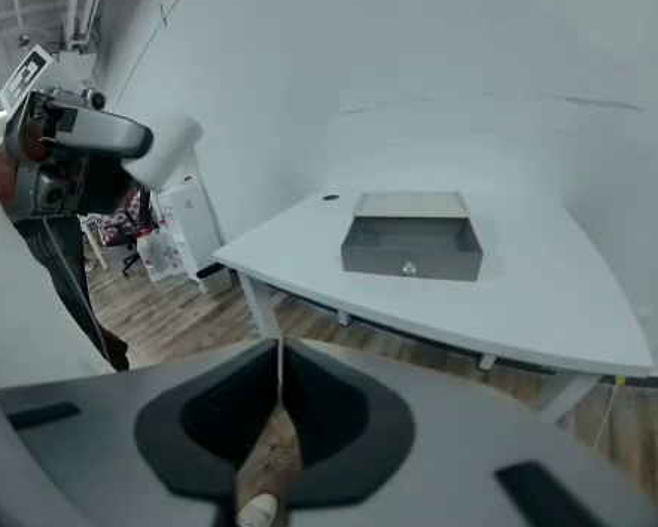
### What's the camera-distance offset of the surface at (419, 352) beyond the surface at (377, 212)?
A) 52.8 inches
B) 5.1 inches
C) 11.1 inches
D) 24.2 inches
D) 24.2 inches

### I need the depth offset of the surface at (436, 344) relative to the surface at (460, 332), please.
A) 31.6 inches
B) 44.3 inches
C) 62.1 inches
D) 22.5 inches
A) 31.6 inches

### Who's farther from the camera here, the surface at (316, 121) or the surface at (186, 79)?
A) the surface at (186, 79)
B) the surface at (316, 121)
A) the surface at (186, 79)

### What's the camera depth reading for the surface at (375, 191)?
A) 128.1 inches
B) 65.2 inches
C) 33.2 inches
C) 33.2 inches

